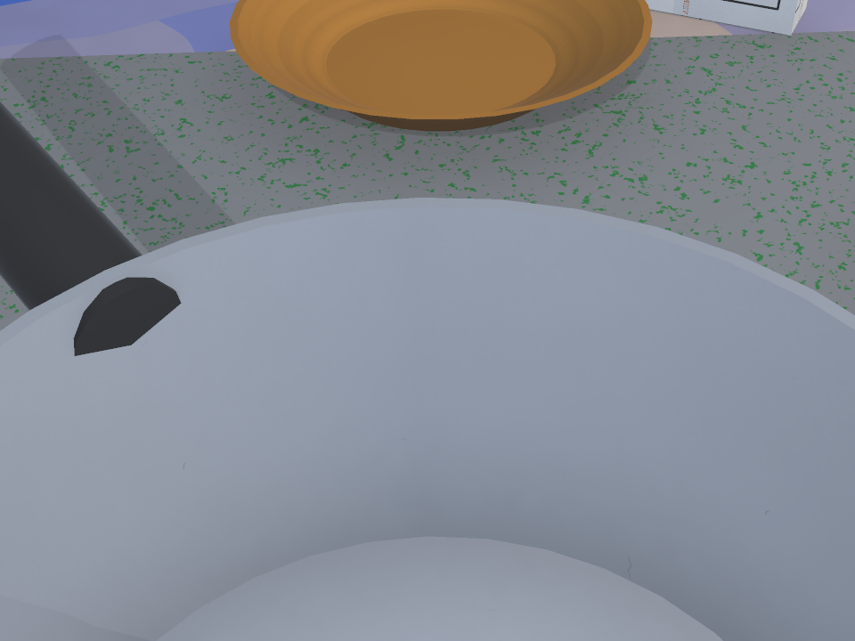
between the spot at pixel [753, 377] and the plate at [439, 54] which is further from camera the plate at [439, 54]
From the plate at [439, 54], how far is the spot at pixel [653, 259]? 266 mm
Can you tell how far the spot at pixel [649, 471] is from the camera? 237 mm
Please compare the spot at pixel [797, 200] and the spot at pixel [810, 490] and say which is nearer to the camera. the spot at pixel [810, 490]
How distant is the spot at pixel [271, 41] from the spot at pixel [649, 471]? 266 mm
